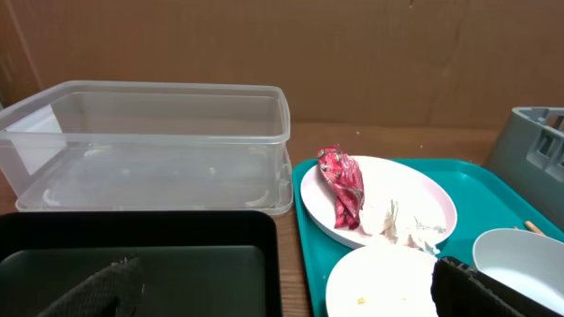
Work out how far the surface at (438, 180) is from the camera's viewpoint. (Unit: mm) I'd estimate 443 mm.
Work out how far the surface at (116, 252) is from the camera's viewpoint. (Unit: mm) I'd estimate 304 mm.
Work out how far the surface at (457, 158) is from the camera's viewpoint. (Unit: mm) I'd estimate 513 mm.
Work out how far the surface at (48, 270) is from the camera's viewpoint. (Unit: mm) I'd estimate 282 mm.
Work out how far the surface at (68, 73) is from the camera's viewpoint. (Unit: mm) I'd estimate 568 mm.
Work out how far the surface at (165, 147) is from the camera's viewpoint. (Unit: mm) I'd estimate 307 mm.
